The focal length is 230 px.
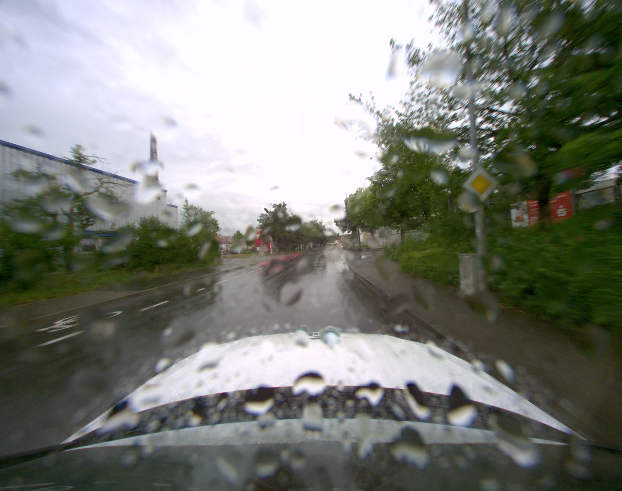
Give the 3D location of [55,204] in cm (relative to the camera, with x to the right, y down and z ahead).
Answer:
(-1069, -161, 957)

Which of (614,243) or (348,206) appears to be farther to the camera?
(348,206)

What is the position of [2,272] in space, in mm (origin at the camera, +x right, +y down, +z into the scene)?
(-8950, 806, 6658)

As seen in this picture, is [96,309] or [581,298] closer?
[581,298]

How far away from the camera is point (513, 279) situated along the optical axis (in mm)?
4404

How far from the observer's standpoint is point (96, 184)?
34.2ft

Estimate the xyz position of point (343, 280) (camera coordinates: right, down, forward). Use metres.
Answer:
(1.18, 1.51, 9.90)

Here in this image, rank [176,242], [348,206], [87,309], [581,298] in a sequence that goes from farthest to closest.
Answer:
1. [348,206]
2. [176,242]
3. [87,309]
4. [581,298]

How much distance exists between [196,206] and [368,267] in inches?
945

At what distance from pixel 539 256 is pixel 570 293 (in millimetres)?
1139

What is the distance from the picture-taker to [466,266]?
574cm

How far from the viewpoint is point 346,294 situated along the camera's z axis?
715cm

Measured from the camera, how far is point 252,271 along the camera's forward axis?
14.6 m

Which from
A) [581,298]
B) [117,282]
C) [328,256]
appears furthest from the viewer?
[328,256]

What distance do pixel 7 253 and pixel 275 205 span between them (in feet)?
122

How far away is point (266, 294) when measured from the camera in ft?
24.3

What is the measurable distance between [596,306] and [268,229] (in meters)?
39.8

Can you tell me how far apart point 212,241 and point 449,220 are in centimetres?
1495

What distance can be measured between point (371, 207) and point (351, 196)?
94.2 ft

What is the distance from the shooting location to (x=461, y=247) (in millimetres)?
6764

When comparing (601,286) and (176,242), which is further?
(176,242)

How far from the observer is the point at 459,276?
238 inches

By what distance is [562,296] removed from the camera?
149 inches
